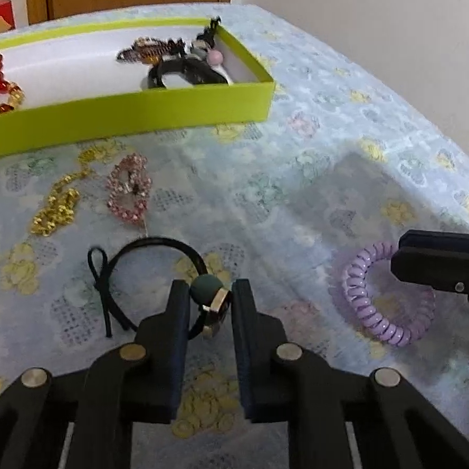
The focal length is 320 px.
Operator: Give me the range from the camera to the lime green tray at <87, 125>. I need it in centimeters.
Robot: 18.9
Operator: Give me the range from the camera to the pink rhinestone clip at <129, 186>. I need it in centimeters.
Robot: 17.5
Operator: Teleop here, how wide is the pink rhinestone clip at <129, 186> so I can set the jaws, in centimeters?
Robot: 2.4
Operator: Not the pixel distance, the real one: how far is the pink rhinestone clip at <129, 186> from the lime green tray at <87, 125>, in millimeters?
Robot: 53
